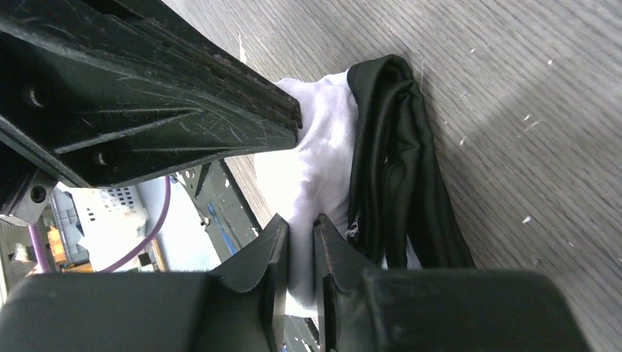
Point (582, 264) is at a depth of 10 centimetres.
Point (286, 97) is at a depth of 11 centimetres.
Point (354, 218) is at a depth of 14 centimetres.
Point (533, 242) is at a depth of 11 centimetres.
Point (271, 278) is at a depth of 8 centimetres.
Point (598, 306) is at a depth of 10 centimetres.
